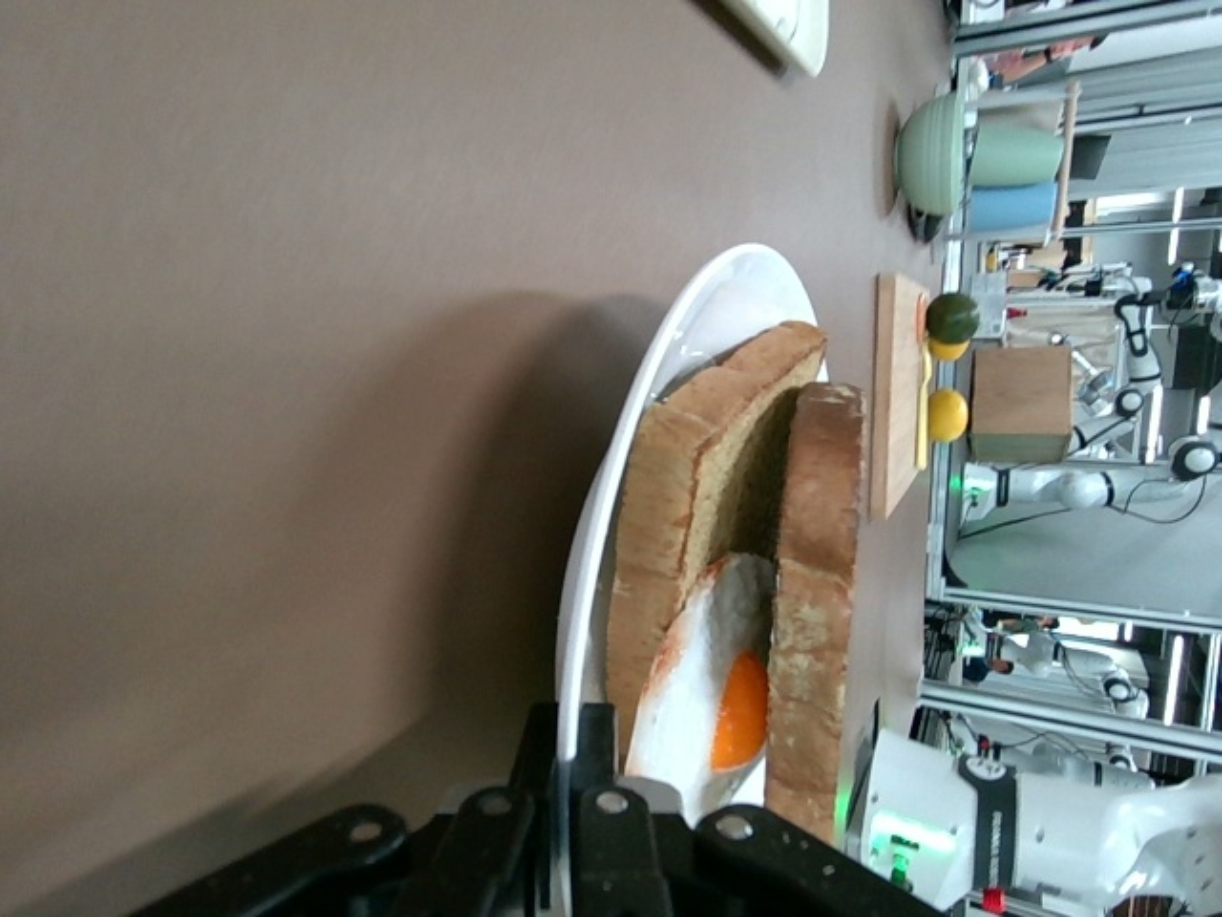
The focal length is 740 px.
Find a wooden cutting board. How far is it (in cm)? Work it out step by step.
Location: (902, 297)
Edges: (893, 511), (902, 275)
Apparent size = √((902 - 893)² + (511 - 275)²) = 236 px
True size ≈ 24.1 cm
Distance from the camera = focal length × true size / apparent size = 740 × 24.1 / 236 = 75.6 cm
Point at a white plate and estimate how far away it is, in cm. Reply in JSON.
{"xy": [749, 291], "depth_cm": 21.3}
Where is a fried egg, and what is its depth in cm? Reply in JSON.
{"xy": [701, 711], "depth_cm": 19.0}
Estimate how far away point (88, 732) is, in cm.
10.1
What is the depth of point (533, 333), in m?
0.19
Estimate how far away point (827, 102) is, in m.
0.47
